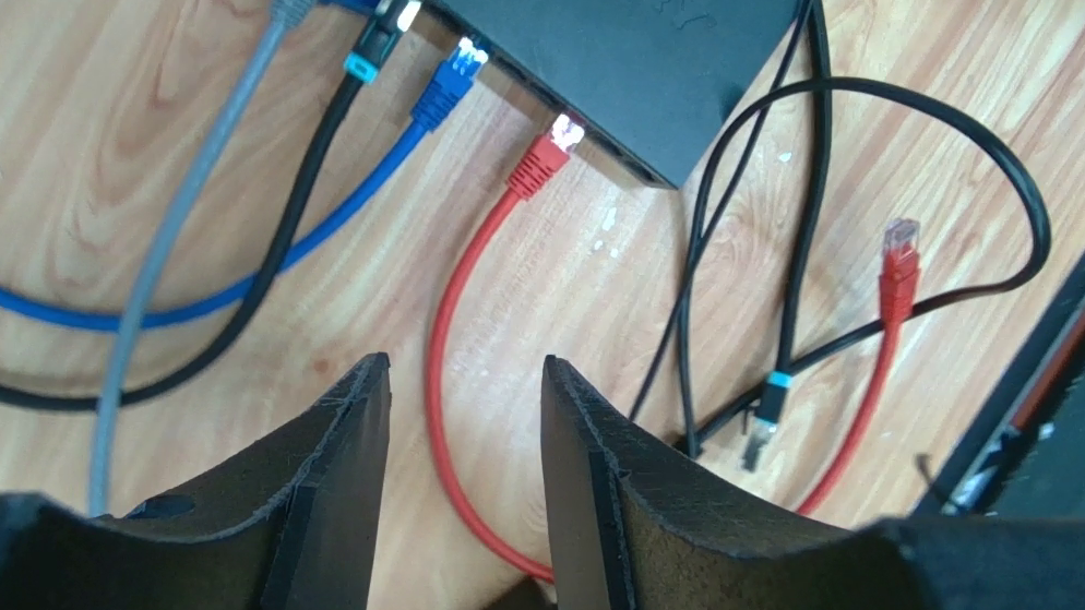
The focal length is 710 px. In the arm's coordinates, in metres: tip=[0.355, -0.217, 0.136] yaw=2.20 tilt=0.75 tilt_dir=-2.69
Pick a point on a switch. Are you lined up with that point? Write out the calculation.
Switch: pixel (580, 3)
Spot straight below the gripper: (412, 292)
Offset right in the picture ≈ 0.054 m
Offset up in the picture ≈ 0.102 m
Picture right, in the arm's axes = (cos(yaw), sin(yaw)) = (cos(2.20), sin(2.20)) = (-0.589, 0.808)
Picture up, in the arm's axes = (-sin(yaw), cos(yaw)) = (-0.808, -0.589)
Move = offset right × picture right + offset up × picture up = 0.054 × (-0.589, 0.808) + 0.102 × (-0.808, -0.589) = (-0.114, -0.016) m
Target = tip + move = (0.355, -0.217) + (-0.114, -0.016) = (0.241, -0.233) m
Length of the move = √((-0.114)² + (-0.016)²) = 0.115 m
Lined up (within 0.02 m)? 0.115 ≥ 0.02, so no
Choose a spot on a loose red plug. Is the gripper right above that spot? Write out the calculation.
Loose red plug: pixel (896, 258)
Spot straight below the gripper: (412, 292)
Offset right in the picture ≈ 0.195 m
Offset up in the picture ≈ 0.014 m
Picture right, in the arm's axes = (cos(yaw), sin(yaw)) = (cos(2.20), sin(2.20)) = (-0.589, 0.808)
Picture up, in the arm's axes = (-sin(yaw), cos(yaw)) = (-0.808, -0.589)
Move = offset right × picture right + offset up × picture up = 0.195 × (-0.589, 0.808) + 0.014 × (-0.808, -0.589) = (-0.126, 0.149) m
Target = tip + move = (0.355, -0.217) + (-0.126, 0.149) = (0.229, -0.068) m
Length of the move = √((-0.126)² + 0.149²) = 0.195 m
Lined up (within 0.02 m)? 0.195 ≥ 0.02, so no
